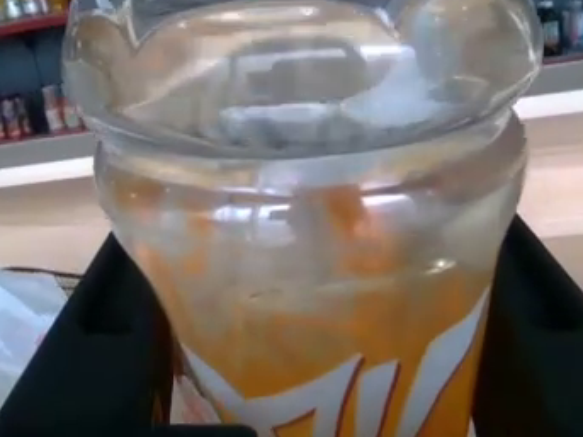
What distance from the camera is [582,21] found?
5.480 feet

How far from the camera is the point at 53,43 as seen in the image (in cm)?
190.3

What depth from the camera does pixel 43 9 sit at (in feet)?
5.59

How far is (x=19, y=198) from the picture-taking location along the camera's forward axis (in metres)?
0.65

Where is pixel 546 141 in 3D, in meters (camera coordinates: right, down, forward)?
(0.248, -0.075, 0.547)

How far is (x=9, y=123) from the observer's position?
187.5cm

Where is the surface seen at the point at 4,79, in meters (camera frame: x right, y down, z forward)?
(-1.051, -0.509, 1.955)

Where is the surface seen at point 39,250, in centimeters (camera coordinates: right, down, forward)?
(-31.3, 4.0, 68.1)

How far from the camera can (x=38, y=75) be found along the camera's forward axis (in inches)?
76.78

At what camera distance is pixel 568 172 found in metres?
0.55

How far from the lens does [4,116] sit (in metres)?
1.87

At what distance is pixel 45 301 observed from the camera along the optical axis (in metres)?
0.37
